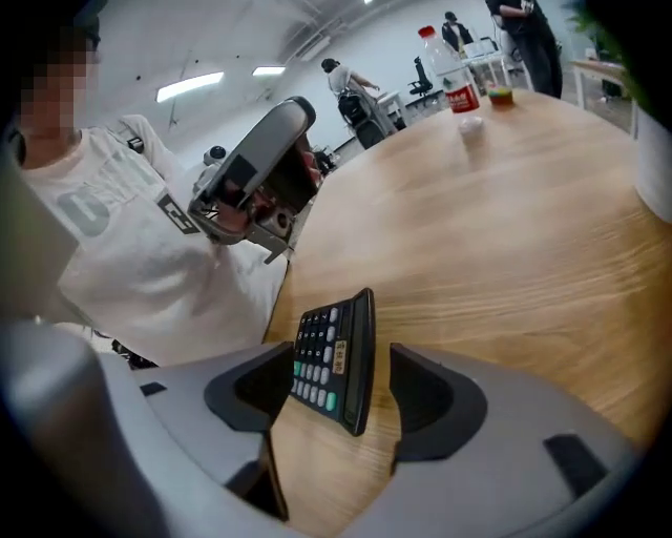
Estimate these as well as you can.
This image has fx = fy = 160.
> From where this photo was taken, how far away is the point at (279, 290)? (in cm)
Looks like 35 cm.
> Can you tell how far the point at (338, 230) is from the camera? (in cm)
It's about 30 cm away.
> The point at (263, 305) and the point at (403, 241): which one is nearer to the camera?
It's the point at (403, 241).
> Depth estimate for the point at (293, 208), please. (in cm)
I'd say 19 cm.
